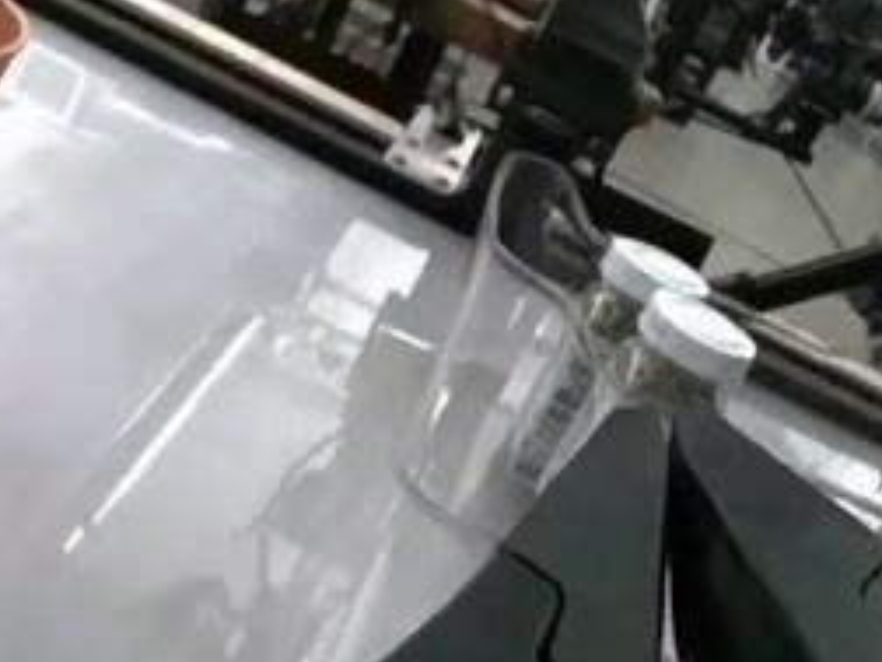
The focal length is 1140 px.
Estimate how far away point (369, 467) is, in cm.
42.5
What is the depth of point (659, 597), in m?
0.07
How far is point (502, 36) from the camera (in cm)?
167.4
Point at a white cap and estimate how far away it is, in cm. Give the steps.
Pixel: (687, 331)
Opposite edges: (649, 308), (747, 369)
Span in pixels = √((747 - 649)² + (369 - 308)²) = 115 px
True span ≈ 4.1 cm
Distance = focal length · true span / span in pixels = 1140 · 4.1 / 115 = 40.6 cm
